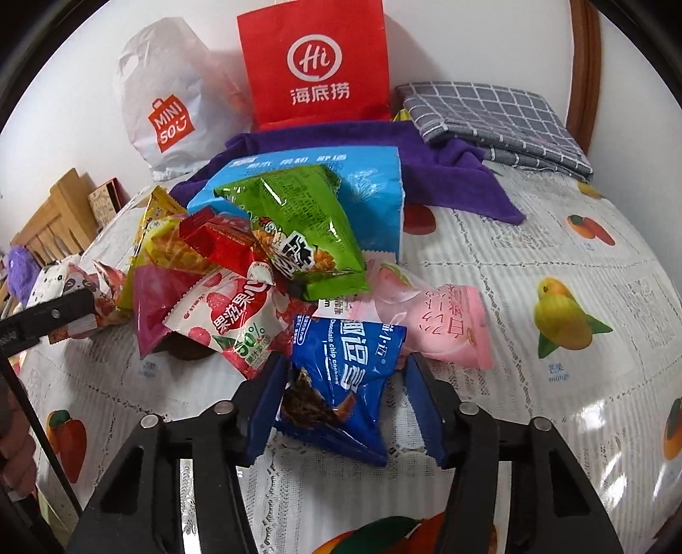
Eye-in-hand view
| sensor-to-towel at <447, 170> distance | 20.4 cm. |
